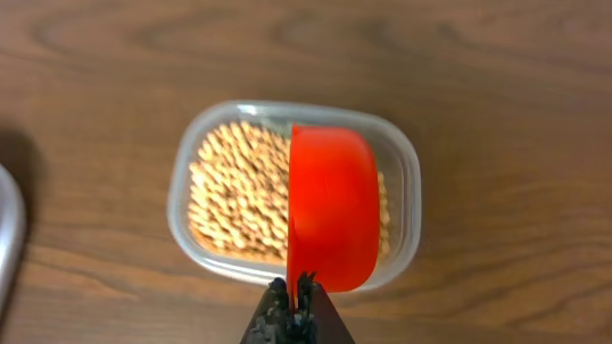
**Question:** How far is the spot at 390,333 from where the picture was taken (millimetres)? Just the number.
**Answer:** 279

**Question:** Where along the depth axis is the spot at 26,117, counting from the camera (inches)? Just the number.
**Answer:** 12.6

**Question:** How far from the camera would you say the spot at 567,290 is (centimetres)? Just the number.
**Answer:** 29.9

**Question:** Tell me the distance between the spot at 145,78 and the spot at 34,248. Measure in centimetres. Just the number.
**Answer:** 17.5

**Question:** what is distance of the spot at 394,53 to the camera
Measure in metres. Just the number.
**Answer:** 0.369

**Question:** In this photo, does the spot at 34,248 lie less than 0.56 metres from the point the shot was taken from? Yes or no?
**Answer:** Yes

